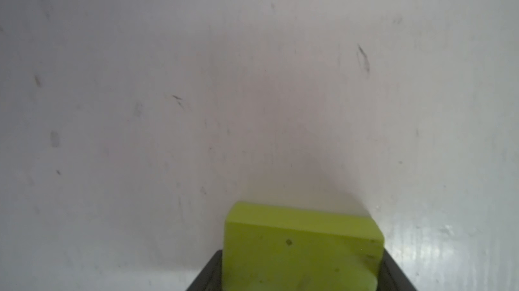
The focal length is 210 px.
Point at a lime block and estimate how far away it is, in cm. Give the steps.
Location: (301, 255)
Opposite edges: (223, 245), (381, 263)
Span in pixels = √((381 − 223)² + (263 − 245)²) = 159 px
Real span ≈ 5.6 cm
Distance = focal length × real span / span in pixels = 210 × 5.6 / 159 = 7.4 cm
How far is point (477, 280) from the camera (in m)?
0.093
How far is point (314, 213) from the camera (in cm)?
8.8
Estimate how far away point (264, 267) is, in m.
0.077
